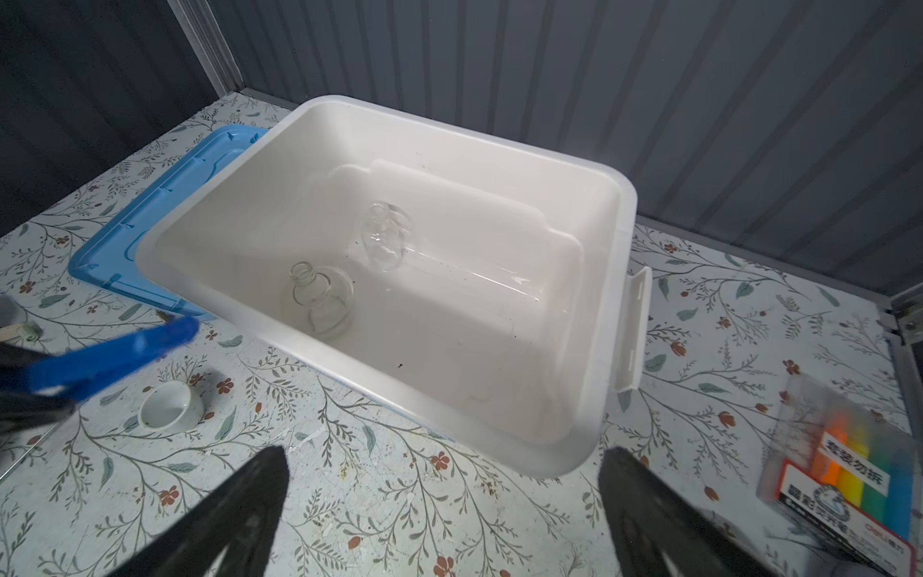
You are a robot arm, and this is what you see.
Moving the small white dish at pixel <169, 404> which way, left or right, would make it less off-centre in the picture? Right
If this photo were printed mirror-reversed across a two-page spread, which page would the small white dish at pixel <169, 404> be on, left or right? Right
